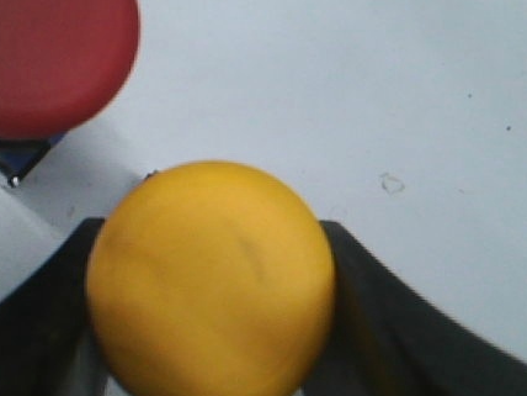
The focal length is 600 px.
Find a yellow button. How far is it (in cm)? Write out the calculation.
Position in the image: (212, 264)
Edges: (88, 292), (334, 292)
Apparent size = 334 - 88 = 246 px
Actual size: about 4.0 cm
Depth = focal length * actual size / apparent size = 600 * 4.0 / 246 = 9.8 cm
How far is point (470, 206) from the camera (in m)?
0.215
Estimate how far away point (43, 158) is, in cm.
16.6
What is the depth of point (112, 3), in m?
0.101
